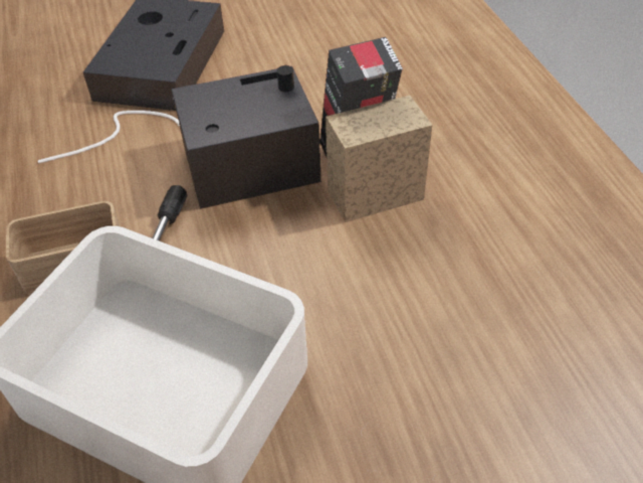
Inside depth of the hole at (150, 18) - 15 mm
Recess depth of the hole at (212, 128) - 4 mm
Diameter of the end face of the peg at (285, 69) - 17 mm
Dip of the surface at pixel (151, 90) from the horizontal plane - 90°
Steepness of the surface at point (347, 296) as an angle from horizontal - 0°
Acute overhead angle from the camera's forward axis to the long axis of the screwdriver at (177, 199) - 12°
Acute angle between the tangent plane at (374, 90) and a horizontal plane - 76°
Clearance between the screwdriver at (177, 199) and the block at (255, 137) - 9 mm
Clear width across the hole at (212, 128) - 13 mm
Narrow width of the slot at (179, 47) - 10 mm
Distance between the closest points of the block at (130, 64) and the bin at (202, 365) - 252 mm
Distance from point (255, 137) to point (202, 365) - 223 mm
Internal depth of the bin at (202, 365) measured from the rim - 66 mm
